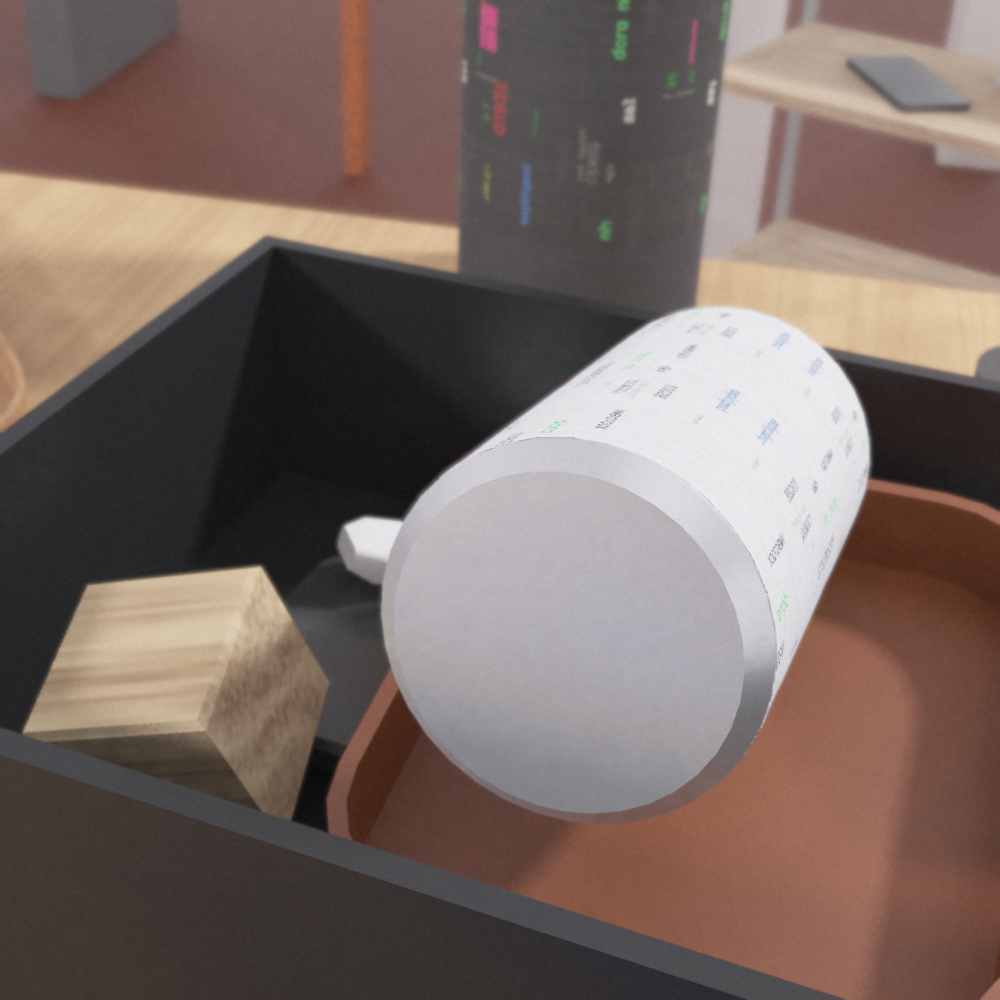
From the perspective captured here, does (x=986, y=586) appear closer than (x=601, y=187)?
Yes

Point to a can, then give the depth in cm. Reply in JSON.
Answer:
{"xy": [629, 568], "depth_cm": 23.4}

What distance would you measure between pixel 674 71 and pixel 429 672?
0.288 m

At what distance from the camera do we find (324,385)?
1.417ft

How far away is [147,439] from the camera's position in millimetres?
375

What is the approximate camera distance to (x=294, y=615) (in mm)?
371

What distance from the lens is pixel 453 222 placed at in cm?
284.6

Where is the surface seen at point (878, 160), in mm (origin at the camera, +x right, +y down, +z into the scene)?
(790, -709, 3201)

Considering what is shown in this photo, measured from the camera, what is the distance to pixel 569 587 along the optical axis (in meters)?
0.238

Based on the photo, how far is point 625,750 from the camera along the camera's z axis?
0.243 meters

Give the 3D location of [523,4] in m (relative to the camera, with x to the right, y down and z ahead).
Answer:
(0.007, -0.152, 0.470)

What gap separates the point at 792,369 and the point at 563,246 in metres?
0.211

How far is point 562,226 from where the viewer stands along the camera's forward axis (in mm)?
503

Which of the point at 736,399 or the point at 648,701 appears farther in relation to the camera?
the point at 736,399

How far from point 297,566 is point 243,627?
0.377ft

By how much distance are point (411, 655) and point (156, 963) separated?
0.069 m

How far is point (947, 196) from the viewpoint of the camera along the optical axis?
304.5cm
